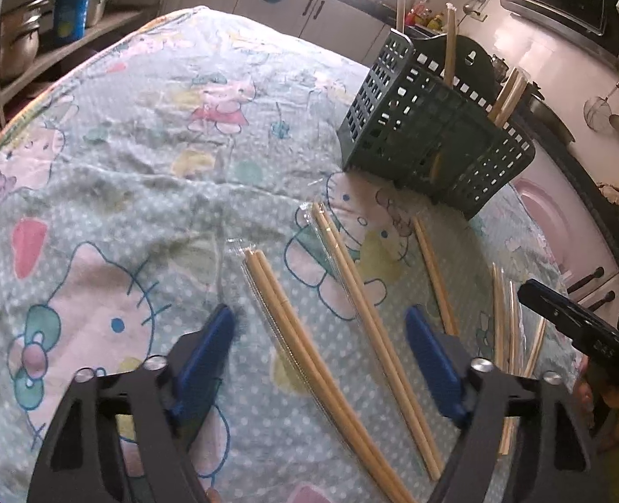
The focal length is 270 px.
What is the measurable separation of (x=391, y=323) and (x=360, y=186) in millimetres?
116

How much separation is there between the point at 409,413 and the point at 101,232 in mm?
190

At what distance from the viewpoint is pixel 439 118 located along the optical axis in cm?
18.4

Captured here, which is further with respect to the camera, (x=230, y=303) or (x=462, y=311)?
(x=462, y=311)

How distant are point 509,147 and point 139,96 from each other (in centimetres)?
34.5

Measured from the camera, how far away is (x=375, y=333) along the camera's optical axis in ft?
0.476

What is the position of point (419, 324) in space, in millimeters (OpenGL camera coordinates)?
(43, -29, -98)

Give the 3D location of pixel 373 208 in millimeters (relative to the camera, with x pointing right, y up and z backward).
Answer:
(50, 33, -209)

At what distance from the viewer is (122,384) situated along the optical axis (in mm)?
62

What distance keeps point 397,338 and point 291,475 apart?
9.9 cm

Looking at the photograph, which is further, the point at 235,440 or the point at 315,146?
the point at 315,146

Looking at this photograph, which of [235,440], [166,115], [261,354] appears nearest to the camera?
[235,440]

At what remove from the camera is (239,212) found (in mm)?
155

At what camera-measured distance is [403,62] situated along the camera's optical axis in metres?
0.151

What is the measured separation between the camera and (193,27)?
303 millimetres

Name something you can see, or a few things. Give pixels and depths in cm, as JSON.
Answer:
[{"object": "cartoon-print tablecloth", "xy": [140, 179], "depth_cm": 13.7}, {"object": "dark green slotted basket", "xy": [429, 136], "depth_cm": 20.0}]

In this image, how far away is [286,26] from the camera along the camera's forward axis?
1128 millimetres

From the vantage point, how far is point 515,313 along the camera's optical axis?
21.9cm
